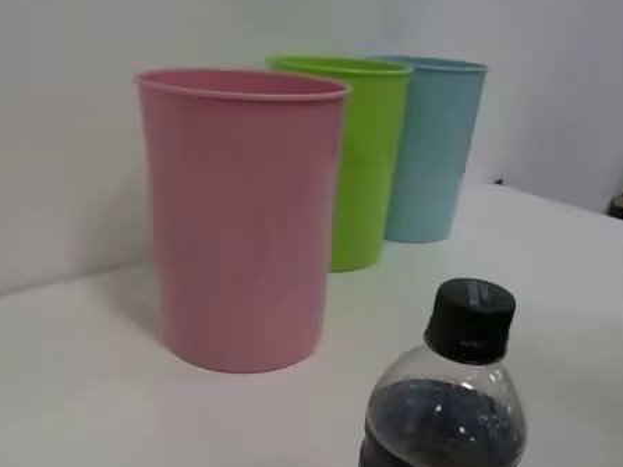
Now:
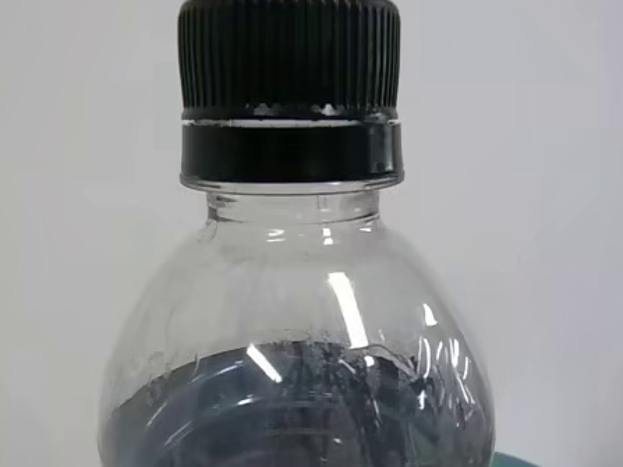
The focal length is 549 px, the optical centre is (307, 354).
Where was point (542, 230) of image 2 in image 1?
out of view
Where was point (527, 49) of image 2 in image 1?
out of view
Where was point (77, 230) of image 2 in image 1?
out of view
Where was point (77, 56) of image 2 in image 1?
out of view
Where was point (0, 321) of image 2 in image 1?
out of view
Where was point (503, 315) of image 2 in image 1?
out of view
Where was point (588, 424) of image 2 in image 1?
[527, 51]
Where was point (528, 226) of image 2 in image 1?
out of view
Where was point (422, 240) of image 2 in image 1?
out of view
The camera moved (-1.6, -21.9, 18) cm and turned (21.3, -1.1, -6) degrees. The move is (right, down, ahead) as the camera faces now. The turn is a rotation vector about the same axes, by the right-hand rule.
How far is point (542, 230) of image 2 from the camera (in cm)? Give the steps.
Match in image 1: out of view, so can't triangulate
Depth ≈ 67.3 cm
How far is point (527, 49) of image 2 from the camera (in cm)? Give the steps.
Match in image 1: out of view, so can't triangulate
Depth ≈ 57.9 cm
